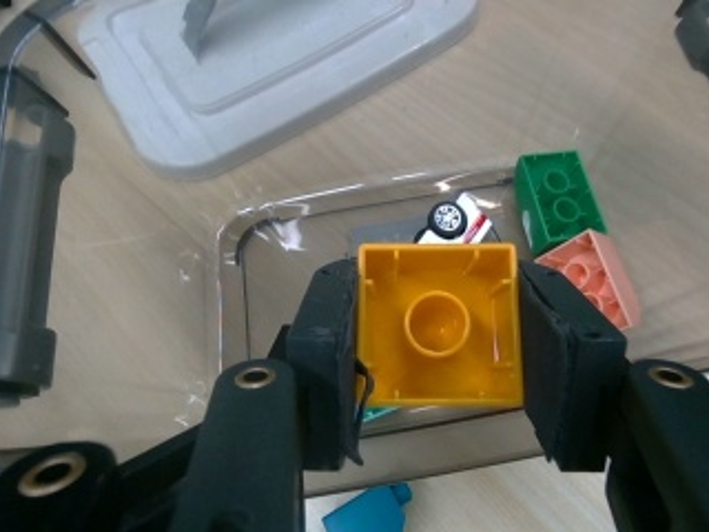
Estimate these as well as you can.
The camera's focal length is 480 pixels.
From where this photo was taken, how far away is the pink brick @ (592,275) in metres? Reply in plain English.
The range from the camera to the pink brick @ (592,275) is 0.209 metres.

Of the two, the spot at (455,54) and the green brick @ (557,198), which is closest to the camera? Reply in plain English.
Depth-wise, of the spot at (455,54) and the green brick @ (557,198), the nearer is the green brick @ (557,198).

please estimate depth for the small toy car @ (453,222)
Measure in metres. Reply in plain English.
The camera depth at the small toy car @ (453,222) is 0.207 metres.

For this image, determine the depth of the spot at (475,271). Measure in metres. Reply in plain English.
The spot at (475,271) has a depth from the camera of 0.097 metres.

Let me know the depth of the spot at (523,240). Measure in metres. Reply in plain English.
The distance from the camera to the spot at (523,240) comes out to 0.247 metres.

